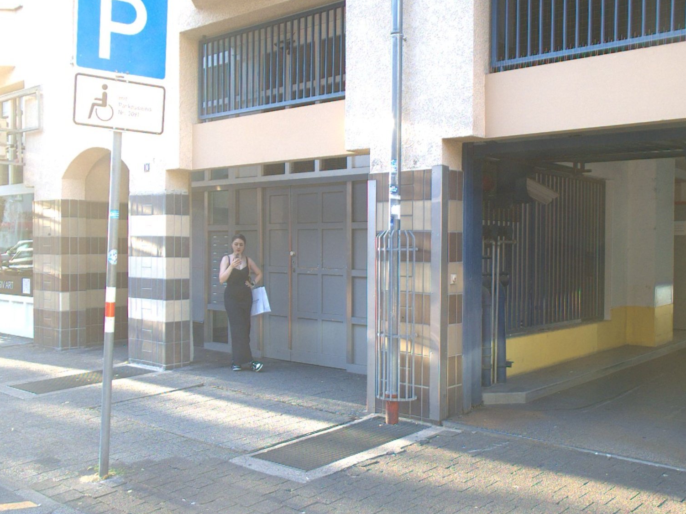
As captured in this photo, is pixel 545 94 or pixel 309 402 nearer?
pixel 545 94

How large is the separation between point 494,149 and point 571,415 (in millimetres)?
2289

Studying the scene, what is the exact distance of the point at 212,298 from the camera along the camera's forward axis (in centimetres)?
1062

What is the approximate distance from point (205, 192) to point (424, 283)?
17.3ft

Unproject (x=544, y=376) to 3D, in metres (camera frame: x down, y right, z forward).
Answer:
(1.17, 2.08, 7.52)

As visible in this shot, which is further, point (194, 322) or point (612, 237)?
point (194, 322)

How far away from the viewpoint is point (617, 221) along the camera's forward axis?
949 centimetres

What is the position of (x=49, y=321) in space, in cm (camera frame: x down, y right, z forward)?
(88, -418, 1072)

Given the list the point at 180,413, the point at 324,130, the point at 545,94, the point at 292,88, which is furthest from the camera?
the point at 292,88

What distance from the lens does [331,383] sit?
25.8 ft

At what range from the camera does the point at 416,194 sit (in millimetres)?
6292

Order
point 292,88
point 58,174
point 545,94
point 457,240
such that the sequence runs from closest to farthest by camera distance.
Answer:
point 545,94 < point 457,240 < point 292,88 < point 58,174

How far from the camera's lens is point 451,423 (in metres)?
6.08

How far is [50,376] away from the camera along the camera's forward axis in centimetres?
878

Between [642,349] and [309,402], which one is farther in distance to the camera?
[642,349]

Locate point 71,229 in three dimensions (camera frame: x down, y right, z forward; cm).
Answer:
(-37, -382, 1060)

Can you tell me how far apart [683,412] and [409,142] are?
10.9 feet

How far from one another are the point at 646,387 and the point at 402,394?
287 cm

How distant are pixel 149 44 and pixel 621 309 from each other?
721cm

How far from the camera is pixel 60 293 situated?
10.5 metres

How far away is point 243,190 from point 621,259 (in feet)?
16.9

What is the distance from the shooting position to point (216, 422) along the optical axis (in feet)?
20.8

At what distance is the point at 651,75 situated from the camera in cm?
510
